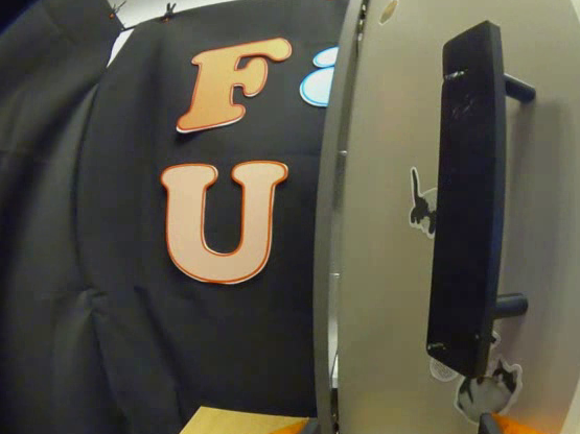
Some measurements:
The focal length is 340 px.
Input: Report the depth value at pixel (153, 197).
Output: 0.797 m
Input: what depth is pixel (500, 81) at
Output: 0.097 m
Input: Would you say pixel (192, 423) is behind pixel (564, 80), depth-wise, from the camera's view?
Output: yes
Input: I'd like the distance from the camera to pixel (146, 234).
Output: 0.800 m
